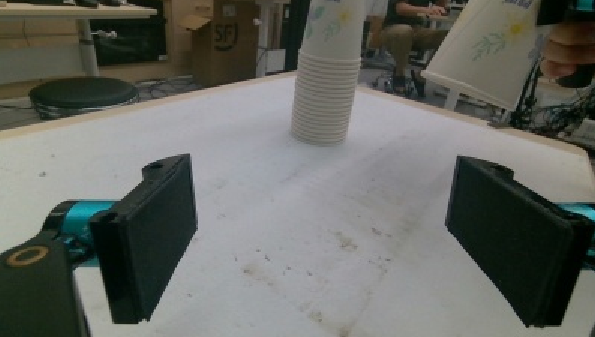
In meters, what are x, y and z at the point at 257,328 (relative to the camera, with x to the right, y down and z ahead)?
(-0.022, 0.086, 0.174)

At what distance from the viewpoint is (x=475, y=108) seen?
119.48 inches

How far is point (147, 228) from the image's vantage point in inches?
2.82

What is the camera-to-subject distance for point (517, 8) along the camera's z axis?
0.21 metres

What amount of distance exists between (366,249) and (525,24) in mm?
184

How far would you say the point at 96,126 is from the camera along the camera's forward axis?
0.37m

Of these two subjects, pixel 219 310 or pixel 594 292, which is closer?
pixel 219 310

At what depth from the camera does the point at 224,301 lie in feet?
0.61

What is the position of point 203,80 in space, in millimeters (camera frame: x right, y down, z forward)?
(-794, -741, 2716)

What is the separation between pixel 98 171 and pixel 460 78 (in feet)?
1.01

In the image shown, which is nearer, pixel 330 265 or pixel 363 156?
pixel 330 265

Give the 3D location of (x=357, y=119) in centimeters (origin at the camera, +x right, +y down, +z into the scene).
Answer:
(9.2, -7.6, 50.2)

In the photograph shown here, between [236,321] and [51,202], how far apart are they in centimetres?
17.7

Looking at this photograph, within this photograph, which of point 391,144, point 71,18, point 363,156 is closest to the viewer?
point 363,156

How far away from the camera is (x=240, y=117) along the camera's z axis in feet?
1.46

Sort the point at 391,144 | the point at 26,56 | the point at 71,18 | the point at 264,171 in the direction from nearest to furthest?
1. the point at 264,171
2. the point at 391,144
3. the point at 71,18
4. the point at 26,56

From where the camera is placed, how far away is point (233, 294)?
192mm

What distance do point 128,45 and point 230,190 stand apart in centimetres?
271.6

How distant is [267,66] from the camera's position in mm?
2437

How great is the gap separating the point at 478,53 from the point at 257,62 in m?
2.68

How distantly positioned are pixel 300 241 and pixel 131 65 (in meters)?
2.81

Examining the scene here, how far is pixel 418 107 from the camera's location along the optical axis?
2.008 ft
